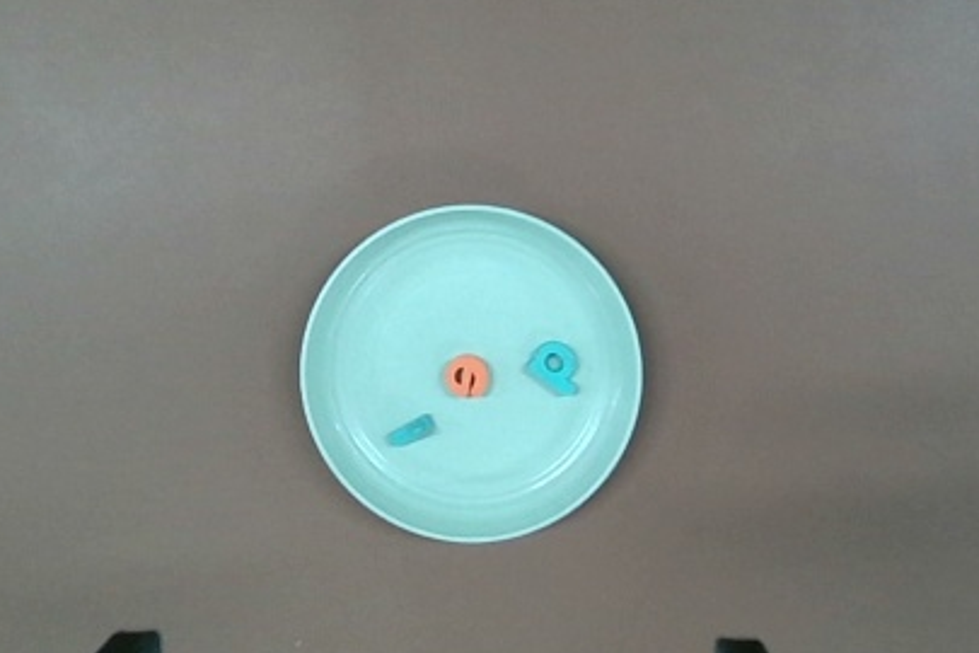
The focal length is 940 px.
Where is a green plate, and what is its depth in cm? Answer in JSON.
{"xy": [458, 279], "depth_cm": 55.7}
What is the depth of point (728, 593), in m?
0.581
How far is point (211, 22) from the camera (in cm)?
55.0
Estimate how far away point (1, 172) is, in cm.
56.2
